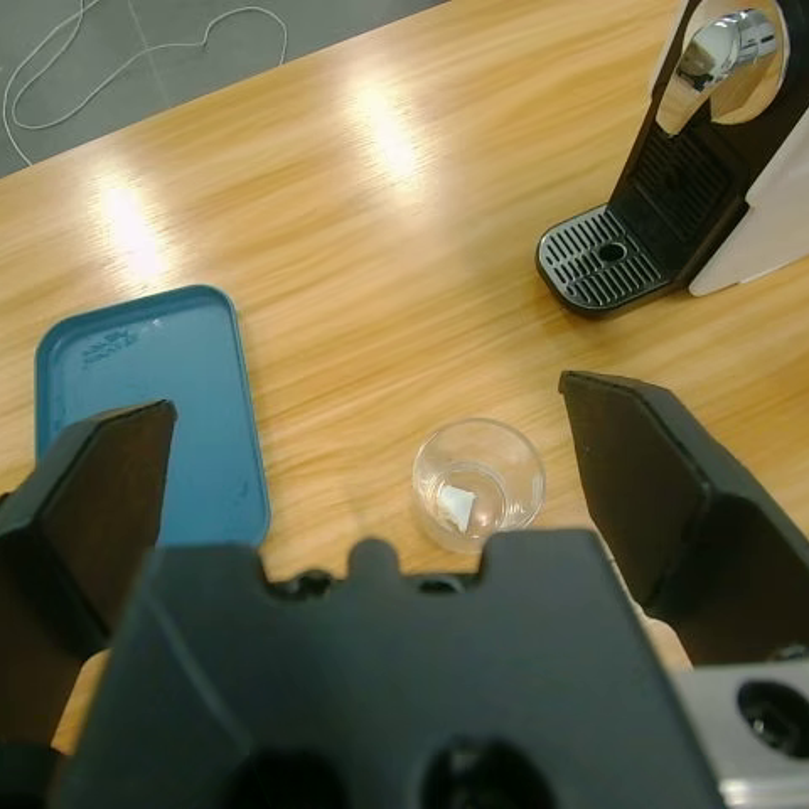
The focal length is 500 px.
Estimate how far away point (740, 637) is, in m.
0.072
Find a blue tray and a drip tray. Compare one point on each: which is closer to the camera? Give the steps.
Blue tray: pixel (172, 344), depth ≈ 41.6 cm
Drip tray: pixel (595, 265), depth ≈ 37.7 cm
Comparison: 37.7 < 41.6
Answer: drip tray
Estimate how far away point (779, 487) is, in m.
0.335
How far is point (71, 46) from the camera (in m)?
1.733
